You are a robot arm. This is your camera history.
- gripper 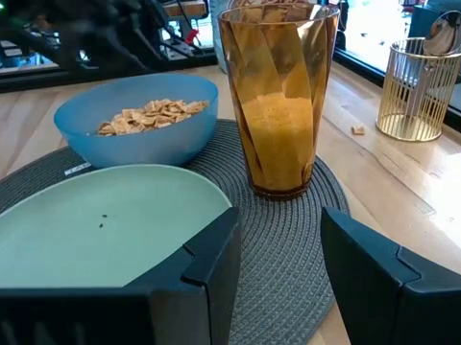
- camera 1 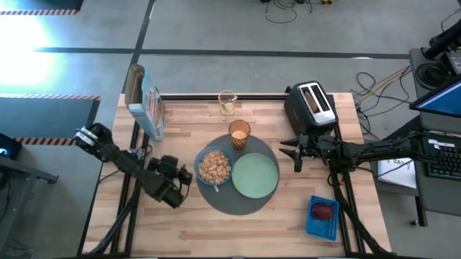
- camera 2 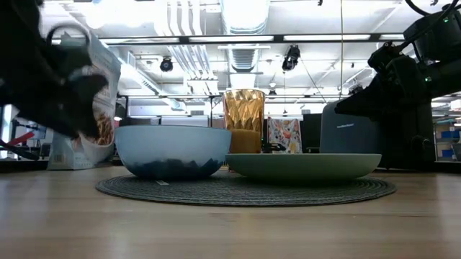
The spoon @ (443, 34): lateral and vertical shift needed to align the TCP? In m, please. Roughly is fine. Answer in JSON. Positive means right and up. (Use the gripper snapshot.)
{"right_m": 0.17, "up_m": 0.08}
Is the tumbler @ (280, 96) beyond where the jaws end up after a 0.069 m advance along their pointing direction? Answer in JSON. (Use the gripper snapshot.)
{"value": true}
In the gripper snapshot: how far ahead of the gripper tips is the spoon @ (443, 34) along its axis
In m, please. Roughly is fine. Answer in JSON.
{"value_m": 0.25}
